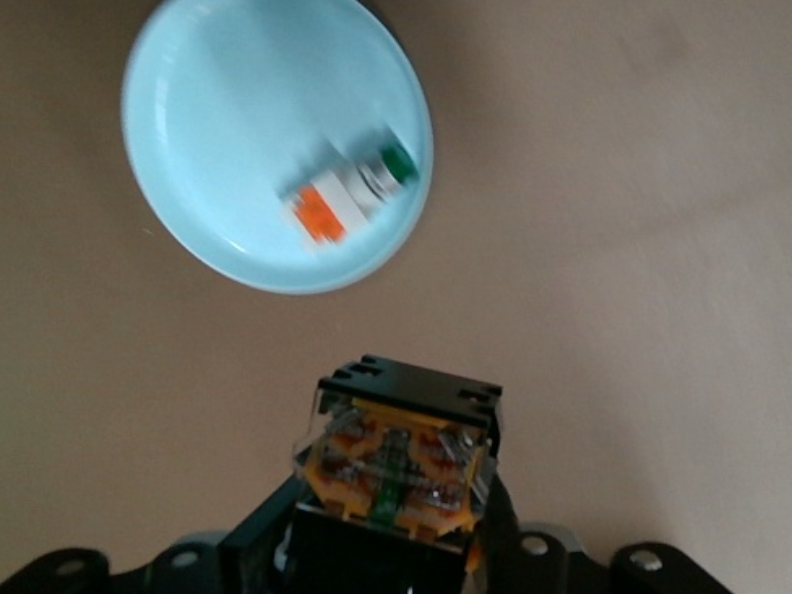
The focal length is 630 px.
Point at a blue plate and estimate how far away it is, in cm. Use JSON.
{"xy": [260, 72], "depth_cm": 36.2}
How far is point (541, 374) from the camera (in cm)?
40.1
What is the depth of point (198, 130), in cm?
38.1
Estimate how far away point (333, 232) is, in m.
0.360
